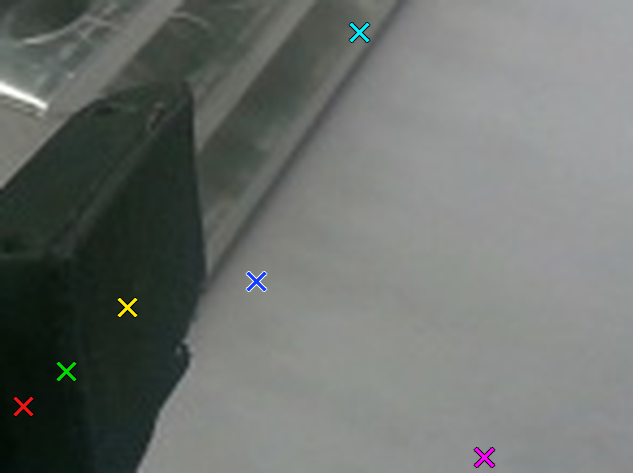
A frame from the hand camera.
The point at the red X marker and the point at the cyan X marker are 16 cm apart.
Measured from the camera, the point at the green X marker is 7 cm away.
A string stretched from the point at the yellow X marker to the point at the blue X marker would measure 11 cm.
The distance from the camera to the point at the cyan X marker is 22 cm.
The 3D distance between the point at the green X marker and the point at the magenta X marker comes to 11 cm.
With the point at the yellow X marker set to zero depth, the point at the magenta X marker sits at 9 cm.
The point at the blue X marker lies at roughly 20 cm from the camera.
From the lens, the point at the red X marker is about 8 cm away.
